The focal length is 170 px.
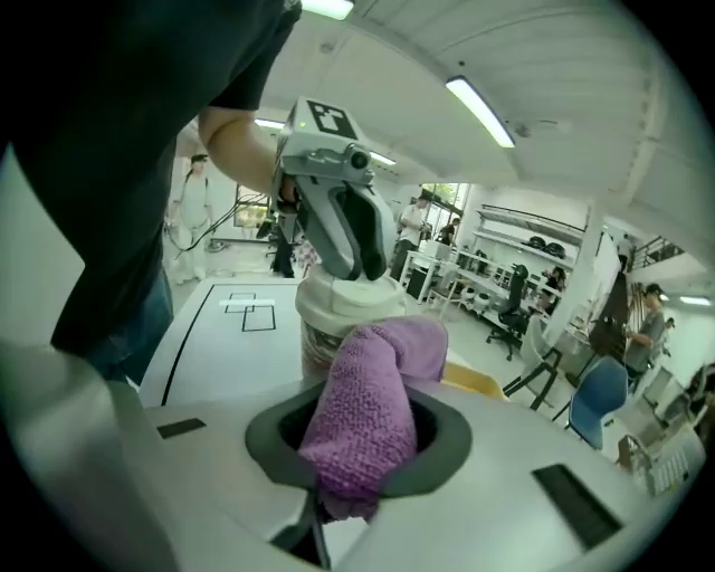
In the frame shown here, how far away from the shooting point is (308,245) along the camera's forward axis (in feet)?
6.681

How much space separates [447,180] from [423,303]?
133.66 inches

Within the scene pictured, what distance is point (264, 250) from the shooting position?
3.795 m

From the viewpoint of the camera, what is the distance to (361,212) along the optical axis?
0.603 ft

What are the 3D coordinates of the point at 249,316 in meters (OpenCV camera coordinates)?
(-0.254, 0.061, 0.347)

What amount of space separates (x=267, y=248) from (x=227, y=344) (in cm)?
449.4

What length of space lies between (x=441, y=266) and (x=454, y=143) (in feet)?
7.778

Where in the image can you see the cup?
(334, 325)

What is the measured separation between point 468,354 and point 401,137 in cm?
401.1

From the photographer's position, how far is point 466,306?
9.493ft

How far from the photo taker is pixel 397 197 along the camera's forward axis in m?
5.454

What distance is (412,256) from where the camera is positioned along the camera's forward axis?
2917mm

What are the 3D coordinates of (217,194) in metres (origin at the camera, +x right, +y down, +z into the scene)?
(-3.979, -2.671, 3.510)

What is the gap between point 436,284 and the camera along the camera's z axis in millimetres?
2956

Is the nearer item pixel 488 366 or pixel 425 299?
pixel 488 366

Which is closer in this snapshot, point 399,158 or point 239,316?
point 239,316

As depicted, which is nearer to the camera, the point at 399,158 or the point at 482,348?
the point at 482,348

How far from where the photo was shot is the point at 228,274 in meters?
2.326

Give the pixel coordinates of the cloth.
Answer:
[363, 420]
